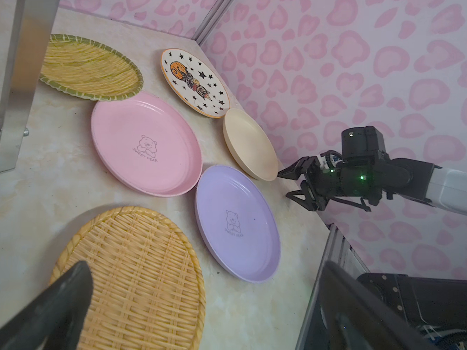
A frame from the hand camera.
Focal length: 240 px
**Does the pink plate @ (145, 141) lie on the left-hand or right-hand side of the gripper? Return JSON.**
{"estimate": "left"}

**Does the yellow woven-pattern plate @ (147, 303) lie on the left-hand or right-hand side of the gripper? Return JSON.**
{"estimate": "left"}

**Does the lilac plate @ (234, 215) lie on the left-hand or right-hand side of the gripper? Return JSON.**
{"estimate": "right"}

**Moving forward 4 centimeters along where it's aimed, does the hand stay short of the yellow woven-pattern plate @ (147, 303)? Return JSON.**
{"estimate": true}

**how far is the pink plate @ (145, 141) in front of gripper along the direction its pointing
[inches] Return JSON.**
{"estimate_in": 11.8}

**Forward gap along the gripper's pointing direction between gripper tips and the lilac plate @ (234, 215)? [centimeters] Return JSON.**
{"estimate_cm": 27.7}

